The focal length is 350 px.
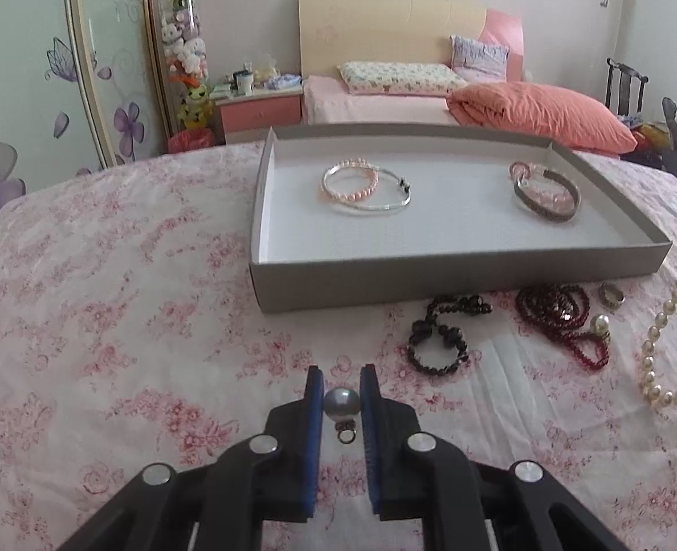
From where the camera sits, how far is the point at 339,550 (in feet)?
0.330

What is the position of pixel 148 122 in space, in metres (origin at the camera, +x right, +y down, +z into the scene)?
(-1.069, -0.871, 1.633)

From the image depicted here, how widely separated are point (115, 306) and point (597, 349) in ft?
0.986

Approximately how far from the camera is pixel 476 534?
43 mm

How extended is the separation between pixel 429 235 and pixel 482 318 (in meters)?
0.077

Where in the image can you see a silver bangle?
(378, 203)

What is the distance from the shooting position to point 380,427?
0.258 ft

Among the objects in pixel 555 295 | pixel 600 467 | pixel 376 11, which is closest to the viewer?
pixel 600 467

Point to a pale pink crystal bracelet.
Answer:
(542, 196)

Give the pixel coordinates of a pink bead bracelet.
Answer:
[350, 183]

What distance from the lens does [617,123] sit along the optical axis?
38.41 inches

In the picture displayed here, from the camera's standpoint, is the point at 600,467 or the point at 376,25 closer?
the point at 600,467

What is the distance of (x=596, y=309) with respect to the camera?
18.7cm

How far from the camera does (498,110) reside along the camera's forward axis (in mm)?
1015

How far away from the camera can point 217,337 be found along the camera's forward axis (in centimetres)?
17.6

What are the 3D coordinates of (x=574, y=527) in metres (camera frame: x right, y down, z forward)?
(0.044, 0.046, 0.041)

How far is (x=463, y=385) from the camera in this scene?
154mm

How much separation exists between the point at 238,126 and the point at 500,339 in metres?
1.890

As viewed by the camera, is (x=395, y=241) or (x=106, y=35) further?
(x=106, y=35)

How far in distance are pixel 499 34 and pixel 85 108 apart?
93.18 inches
